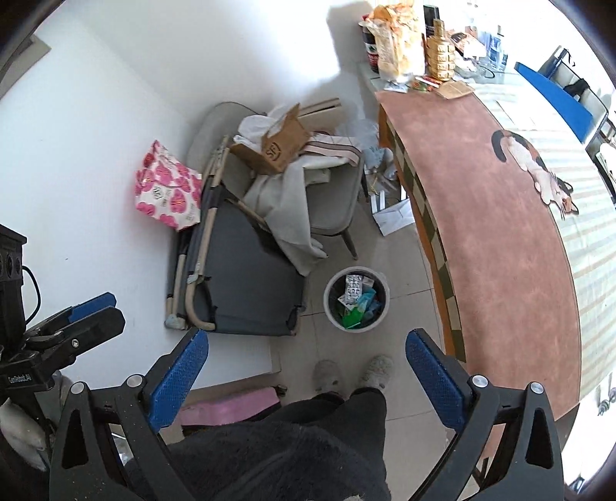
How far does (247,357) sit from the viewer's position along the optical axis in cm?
90.4

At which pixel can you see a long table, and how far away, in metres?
[496, 231], 0.347 metres

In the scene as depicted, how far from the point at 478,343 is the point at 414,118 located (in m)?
0.53

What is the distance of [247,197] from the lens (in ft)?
2.67

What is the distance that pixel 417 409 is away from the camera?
84.9 centimetres

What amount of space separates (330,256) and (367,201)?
1.117 ft

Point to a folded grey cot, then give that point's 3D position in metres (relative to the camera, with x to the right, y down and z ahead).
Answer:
[238,278], at (-0.213, 0.053, 0.735)

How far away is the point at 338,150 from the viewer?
0.74 meters

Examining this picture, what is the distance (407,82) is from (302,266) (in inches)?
34.51

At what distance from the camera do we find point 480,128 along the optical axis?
408 millimetres

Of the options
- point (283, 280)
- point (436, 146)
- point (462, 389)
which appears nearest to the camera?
point (462, 389)

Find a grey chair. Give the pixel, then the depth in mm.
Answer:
[335,208], 794 mm

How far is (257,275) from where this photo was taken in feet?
2.72

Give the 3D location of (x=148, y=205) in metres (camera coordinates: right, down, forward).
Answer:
(-0.362, -0.128, 0.452)

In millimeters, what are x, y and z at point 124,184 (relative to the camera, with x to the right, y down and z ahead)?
(-493, -210, 486)

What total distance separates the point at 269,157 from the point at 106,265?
0.55 meters

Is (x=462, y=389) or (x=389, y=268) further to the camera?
(x=389, y=268)

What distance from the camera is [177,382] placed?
3.00 inches

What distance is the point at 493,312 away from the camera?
316 mm

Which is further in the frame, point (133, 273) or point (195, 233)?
point (195, 233)
